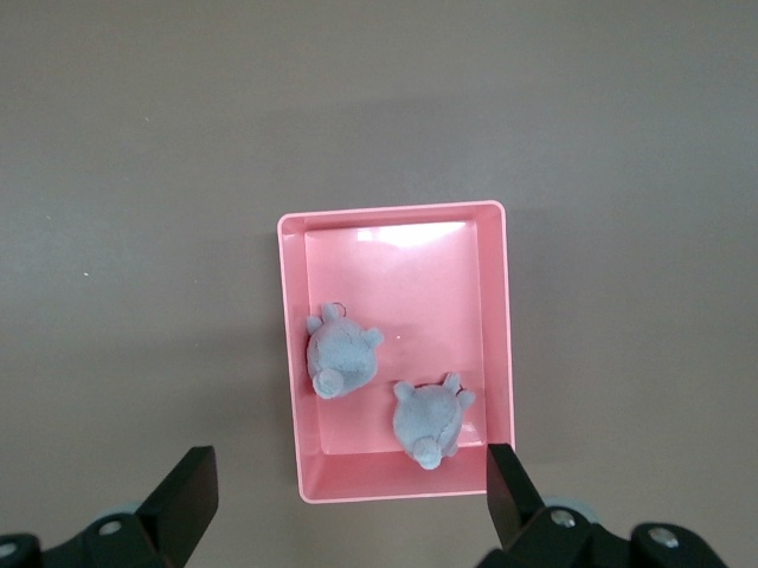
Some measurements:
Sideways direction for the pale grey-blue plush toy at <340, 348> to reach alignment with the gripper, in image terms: right.
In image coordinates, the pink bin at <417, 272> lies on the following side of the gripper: right.
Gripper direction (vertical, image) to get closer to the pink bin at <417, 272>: up.
